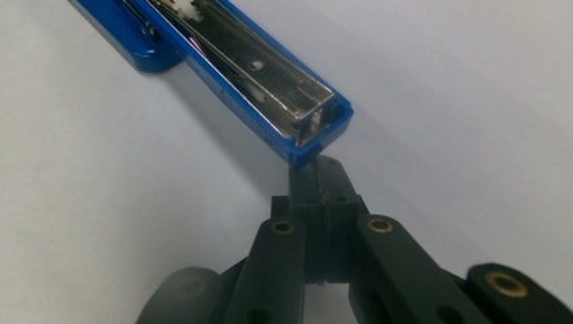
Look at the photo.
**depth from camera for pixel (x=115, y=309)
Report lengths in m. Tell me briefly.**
Pixel (x=115, y=309) is at a depth of 0.097 meters.

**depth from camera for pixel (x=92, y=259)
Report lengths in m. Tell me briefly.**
Pixel (x=92, y=259) is at a depth of 0.103 meters.

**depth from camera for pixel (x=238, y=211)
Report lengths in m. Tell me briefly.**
Pixel (x=238, y=211) is at a depth of 0.111 meters.

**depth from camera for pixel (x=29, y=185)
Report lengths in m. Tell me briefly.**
Pixel (x=29, y=185) is at a depth of 0.111 meters.

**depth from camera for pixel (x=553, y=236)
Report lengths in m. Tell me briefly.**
Pixel (x=553, y=236) is at a depth of 0.114 meters.

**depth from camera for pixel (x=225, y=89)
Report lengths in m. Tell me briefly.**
Pixel (x=225, y=89) is at a depth of 0.094 meters.

